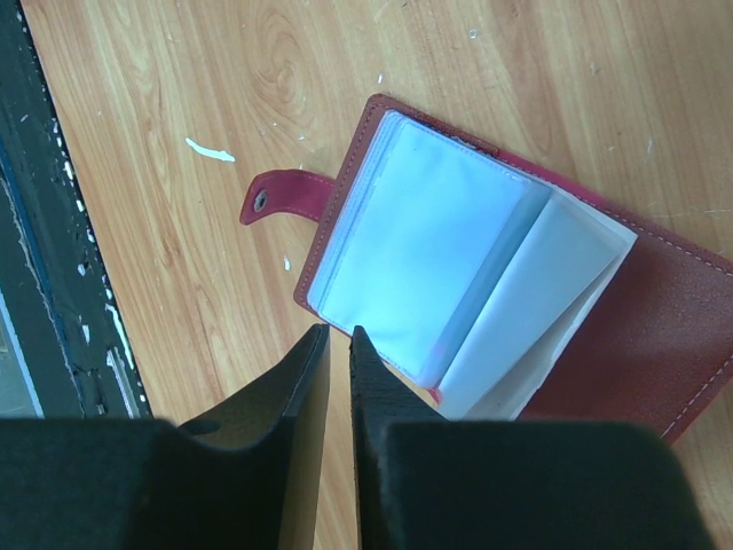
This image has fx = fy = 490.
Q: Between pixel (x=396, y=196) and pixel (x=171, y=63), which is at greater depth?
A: Pixel (x=171, y=63) is farther.
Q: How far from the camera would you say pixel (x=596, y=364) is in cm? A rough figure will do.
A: Close to 19 cm.
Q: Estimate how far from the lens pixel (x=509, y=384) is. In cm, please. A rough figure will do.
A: Pixel (x=509, y=384) sits about 19 cm away.
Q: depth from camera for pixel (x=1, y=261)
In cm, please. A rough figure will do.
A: About 35 cm from the camera.
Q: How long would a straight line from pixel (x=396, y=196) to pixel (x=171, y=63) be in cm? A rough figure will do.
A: Straight line: 15 cm.
